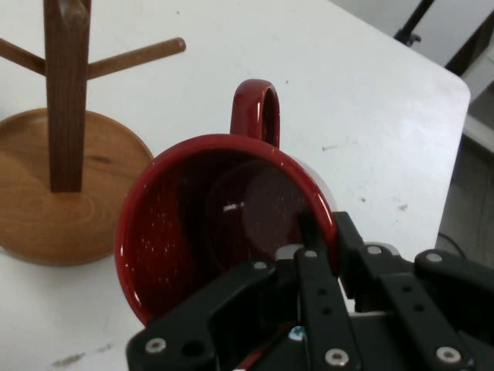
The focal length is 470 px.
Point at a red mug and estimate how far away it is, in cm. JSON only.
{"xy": [217, 202], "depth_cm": 25.1}
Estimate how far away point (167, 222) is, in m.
0.226
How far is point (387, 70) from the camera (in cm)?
64.4
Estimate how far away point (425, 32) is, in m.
1.092
